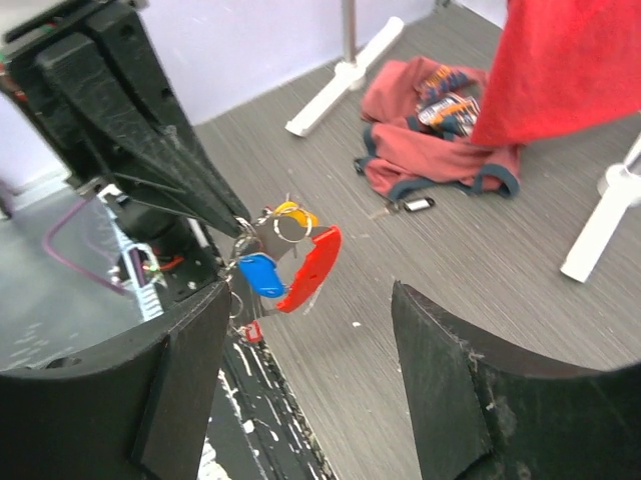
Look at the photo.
**Find the distance between the surface at [501, 253] and the camera.**
Around 54.3 cm.

**Compute the depth of the surface at [119, 301] in camera coordinates.**
Around 58.7 cm.

**Checking: how far is the surface at [109, 304] from my camera right now?**
Around 58.6 cm.

